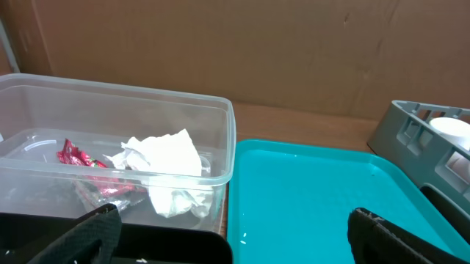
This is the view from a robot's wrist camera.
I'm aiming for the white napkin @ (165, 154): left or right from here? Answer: Left
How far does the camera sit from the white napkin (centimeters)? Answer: About 30.9 centimetres
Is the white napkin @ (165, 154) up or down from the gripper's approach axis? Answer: Down
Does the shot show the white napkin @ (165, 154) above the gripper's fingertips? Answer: Yes
